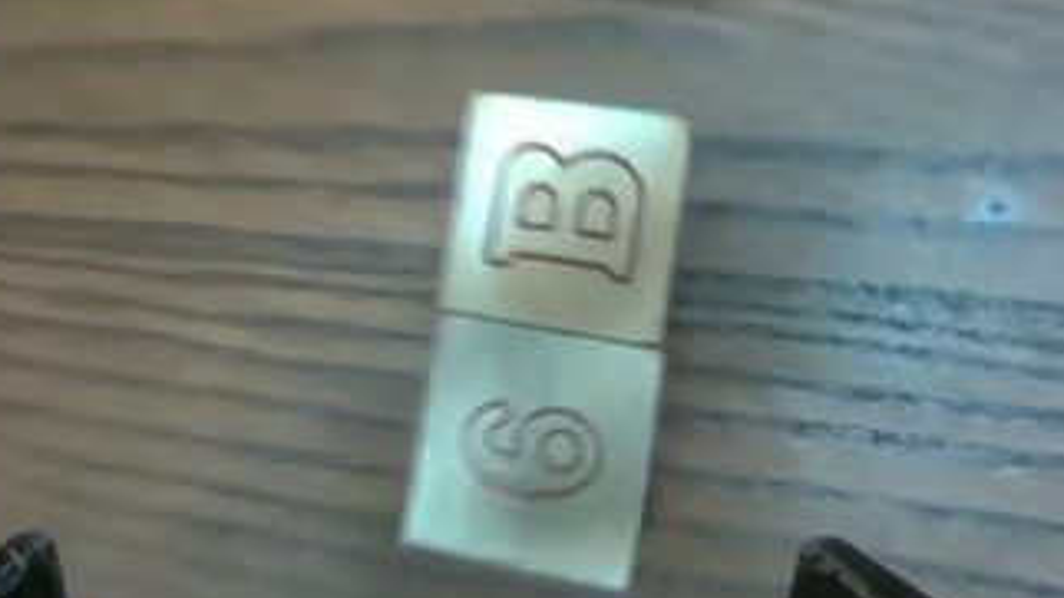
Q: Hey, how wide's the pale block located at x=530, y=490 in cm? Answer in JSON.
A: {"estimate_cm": 2.9}
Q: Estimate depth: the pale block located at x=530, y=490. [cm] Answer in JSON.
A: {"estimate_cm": 13.6}
